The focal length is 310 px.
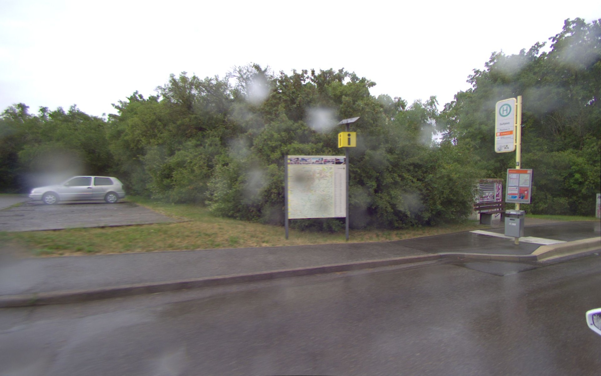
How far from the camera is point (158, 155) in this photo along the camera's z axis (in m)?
15.2

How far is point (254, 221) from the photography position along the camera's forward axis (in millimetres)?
8954

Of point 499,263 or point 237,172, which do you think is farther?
point 237,172

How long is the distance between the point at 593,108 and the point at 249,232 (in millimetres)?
26149

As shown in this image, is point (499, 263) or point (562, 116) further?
point (562, 116)

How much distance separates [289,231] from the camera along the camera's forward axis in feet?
27.4

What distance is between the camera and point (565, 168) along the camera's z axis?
18654mm

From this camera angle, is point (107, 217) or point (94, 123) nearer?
point (107, 217)

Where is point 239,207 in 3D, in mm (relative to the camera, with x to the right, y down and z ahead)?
(-1947, 515, 9479)

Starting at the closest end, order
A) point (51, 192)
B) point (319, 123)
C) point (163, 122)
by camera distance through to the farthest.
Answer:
point (319, 123), point (51, 192), point (163, 122)

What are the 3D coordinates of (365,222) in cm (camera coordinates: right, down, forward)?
(195, 98, 964)

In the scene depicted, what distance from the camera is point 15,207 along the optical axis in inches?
450

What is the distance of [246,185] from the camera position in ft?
31.5

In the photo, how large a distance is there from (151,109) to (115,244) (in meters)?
13.0

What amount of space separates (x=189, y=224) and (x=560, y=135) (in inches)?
1033

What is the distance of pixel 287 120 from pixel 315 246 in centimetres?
422

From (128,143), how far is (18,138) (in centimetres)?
1435

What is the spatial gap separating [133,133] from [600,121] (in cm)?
3031

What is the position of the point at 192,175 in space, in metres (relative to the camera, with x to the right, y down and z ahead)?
(-4.48, -0.58, 12.53)

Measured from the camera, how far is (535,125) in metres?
25.3

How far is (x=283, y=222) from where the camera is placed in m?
9.26

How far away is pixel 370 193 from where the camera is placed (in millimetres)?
9212

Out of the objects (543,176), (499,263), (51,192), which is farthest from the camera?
(543,176)
